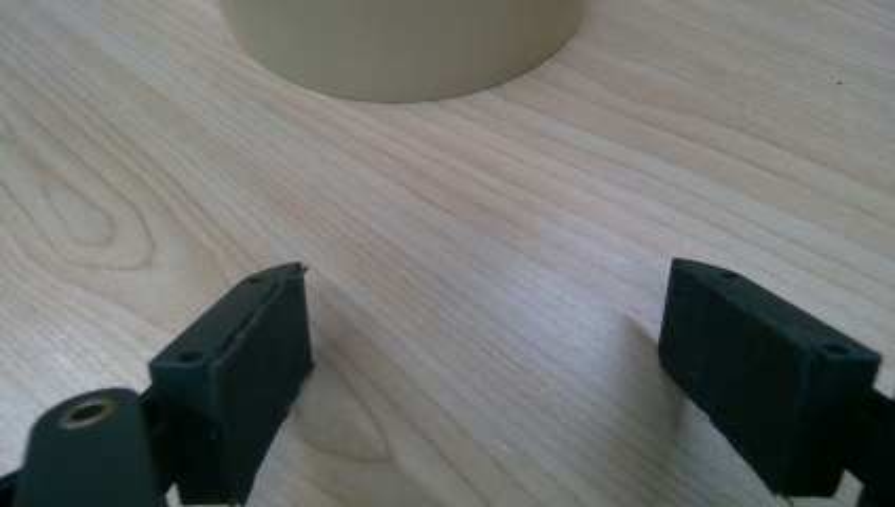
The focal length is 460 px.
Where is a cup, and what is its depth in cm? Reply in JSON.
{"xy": [364, 49], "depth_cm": 12.4}
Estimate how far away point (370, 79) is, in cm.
13.2
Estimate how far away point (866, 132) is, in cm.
13.3
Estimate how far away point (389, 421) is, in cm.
9.5
